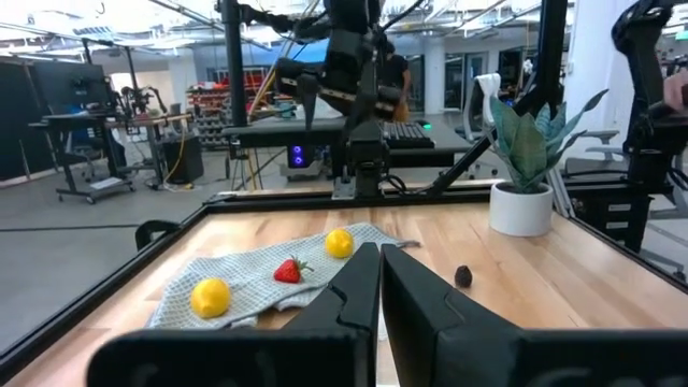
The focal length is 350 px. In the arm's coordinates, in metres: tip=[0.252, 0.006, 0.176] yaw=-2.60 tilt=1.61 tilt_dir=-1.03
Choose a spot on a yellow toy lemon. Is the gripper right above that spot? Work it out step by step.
Yellow toy lemon: pixel (211, 297)
Going straight down, the gripper lands: below the picture
Gap right in the picture ≈ -0.179 m
Gap up in the picture ≈ 0.245 m
Picture right, in the arm's axes = (cos(yaw), sin(yaw)) = (cos(-2.60), sin(-2.60)) = (-0.857, -0.516)
Picture up, in the arm's axes = (-sin(yaw), cos(yaw)) = (0.516, -0.857)
Move = gap right × picture right + gap up × picture up = -0.179 × (-0.857, -0.516) + 0.245 × (0.516, -0.857) = (0.280, -0.118) m
New position = tip + move = (0.252, 0.006) + (0.280, -0.118) = (0.532, -0.112) m
Distance to move = √(0.280² + (-0.118)²) = 0.304 m
Lined up (within 0.02 m)? 0.304 ≥ 0.02, so no
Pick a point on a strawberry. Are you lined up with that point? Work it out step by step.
Strawberry: pixel (287, 273)
Going straight down, the gripper lands: below the picture
Gap right in the picture ≈ -0.104 m
Gap up in the picture ≈ 0.316 m
Picture right, in the arm's axes = (cos(yaw), sin(yaw)) = (cos(-2.60), sin(-2.60)) = (-0.857, -0.516)
Picture up, in the arm's axes = (-sin(yaw), cos(yaw)) = (0.516, -0.857)
Move = gap right × picture right + gap up × picture up = -0.104 × (-0.857, -0.516) + 0.316 × (0.516, -0.857) = (0.252, -0.217) m
New position = tip + move = (0.252, 0.006) + (0.252, -0.217) = (0.504, -0.211) m
Distance to move = √(0.252² + (-0.217)²) = 0.333 m
Lined up (within 0.02 m)? 0.333 ≥ 0.02, so no
